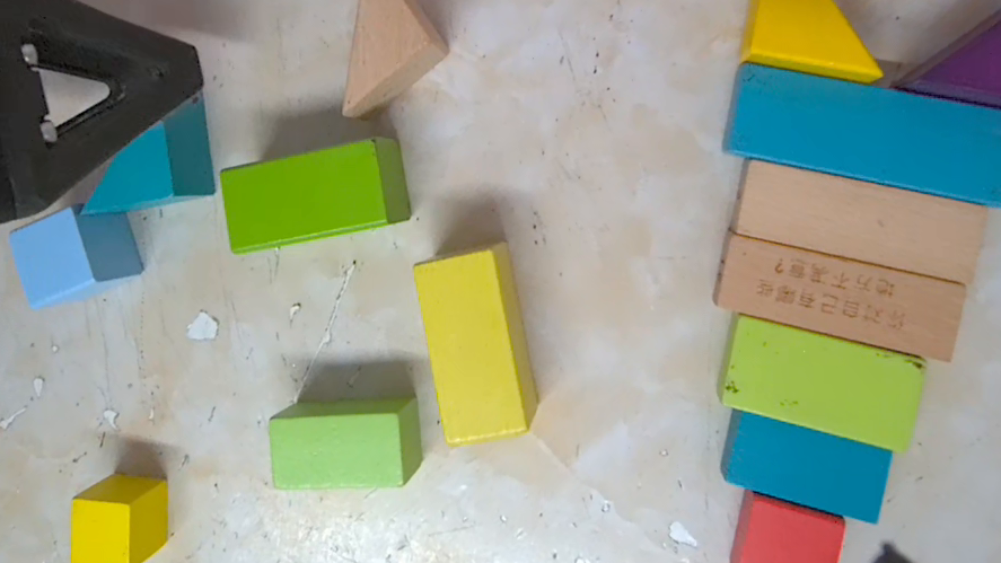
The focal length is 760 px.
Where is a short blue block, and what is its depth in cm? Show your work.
Pixel: (808, 468)
Edge pixels: (726, 445), (885, 489)
Size in the image = √((885 - 726)² + (489 - 445)²) = 165 px
Physical size ≈ 5.2 cm
Depth = focal length × physical size / size in the image = 760 × 5.2 / 165 = 24.0 cm
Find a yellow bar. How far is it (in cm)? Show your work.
Pixel: (475, 344)
Edge pixels: (429, 354), (524, 336)
Size in the image = √((524 - 429)² + (354 - 336)²) = 97 px
Physical size ≈ 3.4 cm
Depth = focal length × physical size / size in the image = 760 × 3.4 / 97 = 26.6 cm
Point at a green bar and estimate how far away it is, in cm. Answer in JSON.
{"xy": [819, 378], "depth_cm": 25.4}
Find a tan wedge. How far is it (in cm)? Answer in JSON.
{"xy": [391, 34], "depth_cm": 26.7}
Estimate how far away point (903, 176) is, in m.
0.25
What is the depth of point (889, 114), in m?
0.25
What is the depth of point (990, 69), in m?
0.23
